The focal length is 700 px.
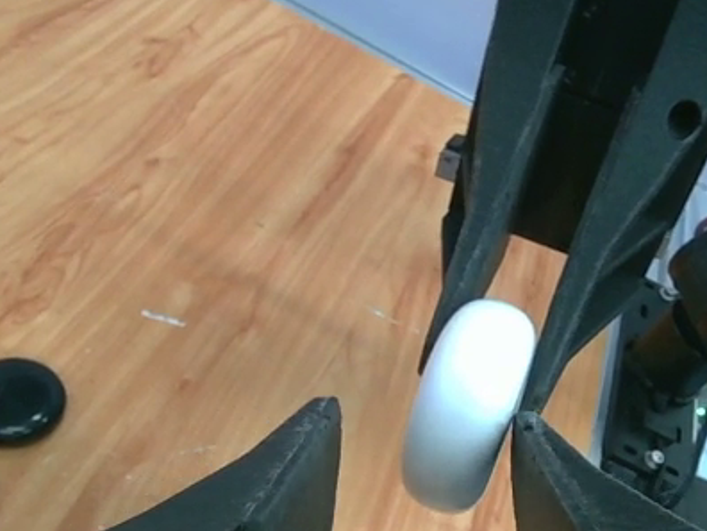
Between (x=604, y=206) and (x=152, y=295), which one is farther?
(x=152, y=295)

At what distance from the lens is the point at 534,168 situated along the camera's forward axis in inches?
8.27

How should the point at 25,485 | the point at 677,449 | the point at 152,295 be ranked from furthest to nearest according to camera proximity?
the point at 677,449 > the point at 152,295 > the point at 25,485

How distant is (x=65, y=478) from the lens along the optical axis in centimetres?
36.3

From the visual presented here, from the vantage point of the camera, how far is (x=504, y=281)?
1.825ft

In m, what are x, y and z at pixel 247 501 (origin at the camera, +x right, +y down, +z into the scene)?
(-0.013, 0.030, 0.087)

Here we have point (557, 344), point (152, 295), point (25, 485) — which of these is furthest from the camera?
point (152, 295)

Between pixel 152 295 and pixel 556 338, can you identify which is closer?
pixel 556 338

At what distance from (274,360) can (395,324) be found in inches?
3.74

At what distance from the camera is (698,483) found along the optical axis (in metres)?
0.478

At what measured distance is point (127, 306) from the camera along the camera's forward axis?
44.0 cm

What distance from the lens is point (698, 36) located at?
0.161m

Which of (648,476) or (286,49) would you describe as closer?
(648,476)

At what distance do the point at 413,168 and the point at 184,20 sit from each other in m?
0.236

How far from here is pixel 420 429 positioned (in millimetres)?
138

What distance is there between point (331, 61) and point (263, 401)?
367 millimetres

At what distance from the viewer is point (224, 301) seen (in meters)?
0.463

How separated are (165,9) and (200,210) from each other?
0.233m

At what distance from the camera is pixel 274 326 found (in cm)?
46.2

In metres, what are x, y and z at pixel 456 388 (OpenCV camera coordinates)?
(0.020, 0.024, 0.135)

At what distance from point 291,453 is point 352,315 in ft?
1.250

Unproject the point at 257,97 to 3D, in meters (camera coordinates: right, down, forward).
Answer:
(-0.078, -0.138, 0.605)
